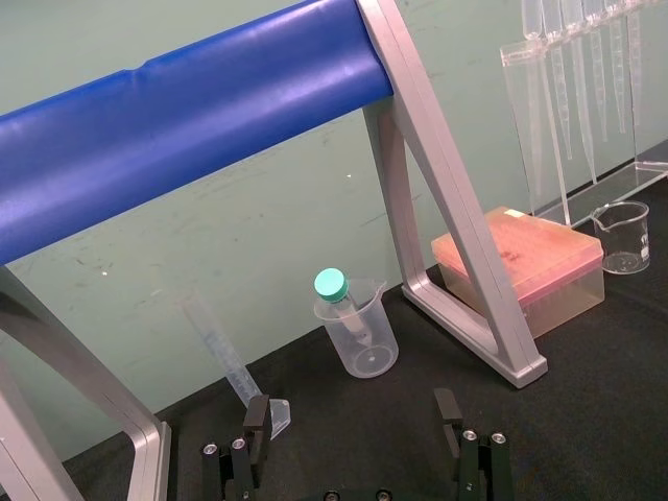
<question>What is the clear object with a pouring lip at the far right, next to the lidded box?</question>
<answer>It is a small clear beaker.</answer>
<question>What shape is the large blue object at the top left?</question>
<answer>It is a long cylinder.</answer>
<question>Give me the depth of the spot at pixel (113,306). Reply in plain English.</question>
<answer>The spot at pixel (113,306) sits about 66 cm away.</answer>
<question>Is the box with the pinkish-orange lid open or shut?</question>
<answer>The box is shut.</answer>
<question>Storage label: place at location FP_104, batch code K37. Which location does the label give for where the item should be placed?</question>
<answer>The label gives location FP_104.</answer>
